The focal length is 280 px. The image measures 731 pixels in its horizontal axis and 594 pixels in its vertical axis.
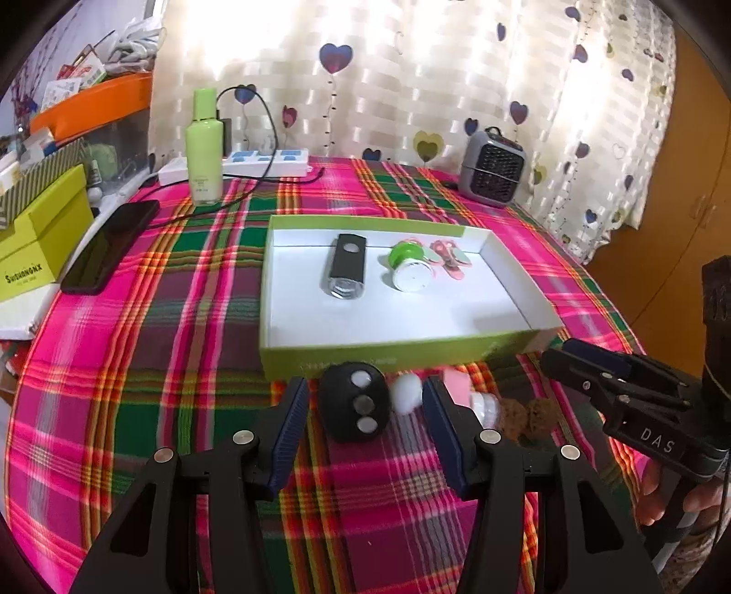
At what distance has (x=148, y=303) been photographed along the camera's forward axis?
0.185m

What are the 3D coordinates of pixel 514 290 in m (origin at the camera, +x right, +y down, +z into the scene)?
(0.154, -0.021, 0.262)

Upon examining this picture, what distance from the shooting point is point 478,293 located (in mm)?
262

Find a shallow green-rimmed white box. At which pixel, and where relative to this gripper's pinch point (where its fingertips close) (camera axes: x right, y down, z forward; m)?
[502,269], offset (0.150, -0.080, 0.149)

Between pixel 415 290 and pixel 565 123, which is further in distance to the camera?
pixel 565 123

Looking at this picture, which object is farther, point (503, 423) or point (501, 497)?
point (503, 423)

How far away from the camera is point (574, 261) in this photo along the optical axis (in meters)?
0.390

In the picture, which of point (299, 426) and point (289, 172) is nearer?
point (299, 426)

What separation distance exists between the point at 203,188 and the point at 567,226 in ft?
3.398

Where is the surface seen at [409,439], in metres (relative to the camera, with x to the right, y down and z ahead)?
(0.027, 0.077, 0.155)

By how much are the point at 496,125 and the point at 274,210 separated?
1.878 ft

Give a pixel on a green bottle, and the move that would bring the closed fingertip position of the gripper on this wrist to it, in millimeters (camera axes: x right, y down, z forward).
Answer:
(205, 146), offset (-184, -224, 115)

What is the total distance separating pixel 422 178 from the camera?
1.594 ft

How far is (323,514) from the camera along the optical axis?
0.384 feet

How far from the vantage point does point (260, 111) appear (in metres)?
0.428

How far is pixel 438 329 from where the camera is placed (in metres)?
0.219

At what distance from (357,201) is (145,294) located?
0.275m

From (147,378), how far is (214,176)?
0.252 meters

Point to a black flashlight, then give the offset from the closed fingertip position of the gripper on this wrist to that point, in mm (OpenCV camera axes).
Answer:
[346, 266], offset (-14, -69, 88)

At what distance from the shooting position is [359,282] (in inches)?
8.28
